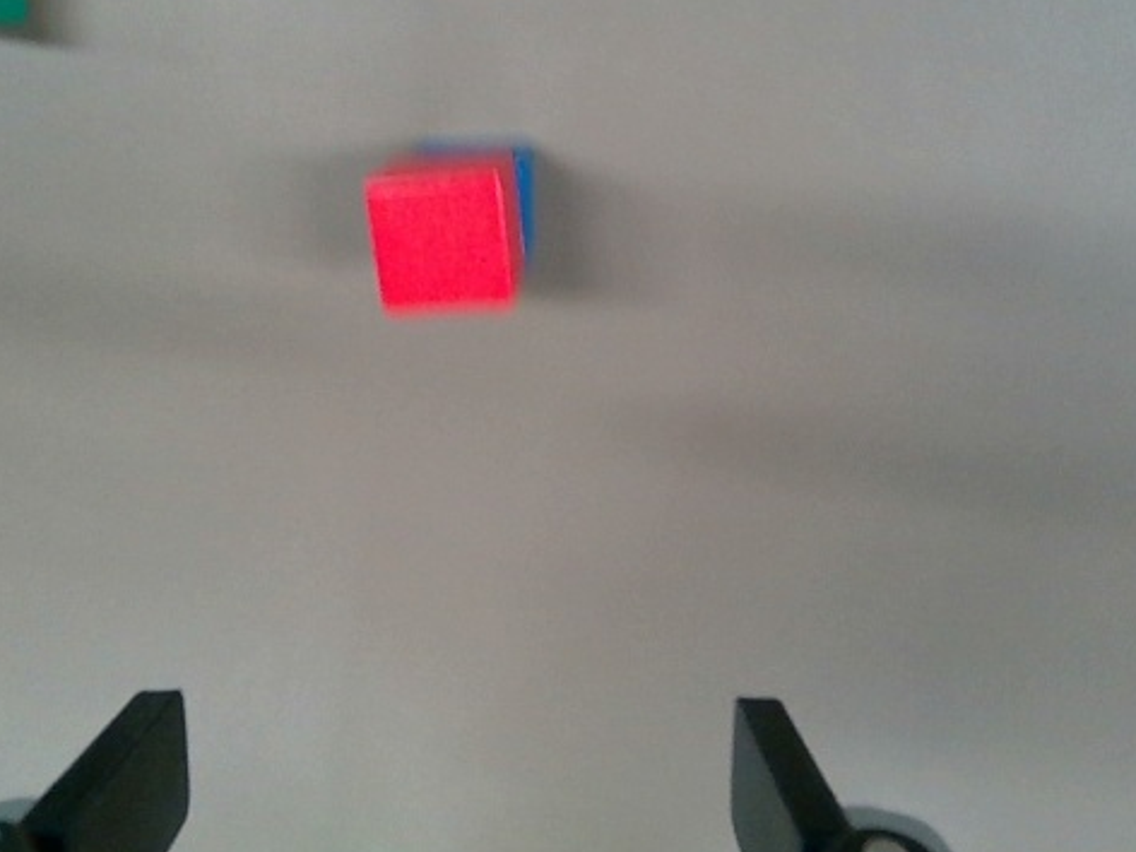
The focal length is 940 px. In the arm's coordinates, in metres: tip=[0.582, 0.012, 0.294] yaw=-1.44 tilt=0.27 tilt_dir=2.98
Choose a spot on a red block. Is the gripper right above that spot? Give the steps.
Red block: at (446, 234)
Where the gripper would land: (549, 283)
Offset right in the picture: about -0.033 m
Offset up in the picture: about 0.042 m
Picture right, in the arm's axes = (cos(yaw), sin(yaw)) = (cos(-1.44), sin(-1.44)) = (0.130, -0.991)
Picture up, in the arm's axes = (-sin(yaw), cos(yaw)) = (0.991, 0.130)
Move = offset right * picture right + offset up * picture up = -0.033 * (0.130, -0.991) + 0.042 * (0.991, 0.130) = (0.037, 0.038) m
New position = tip + move = (0.582, 0.012) + (0.037, 0.038) = (0.619, 0.050) m
Length of the move = sqrt(0.037^2 + 0.038^2) = 0.053 m
Lined up (within 0.02 m)? 0.053 >= 0.02, so no
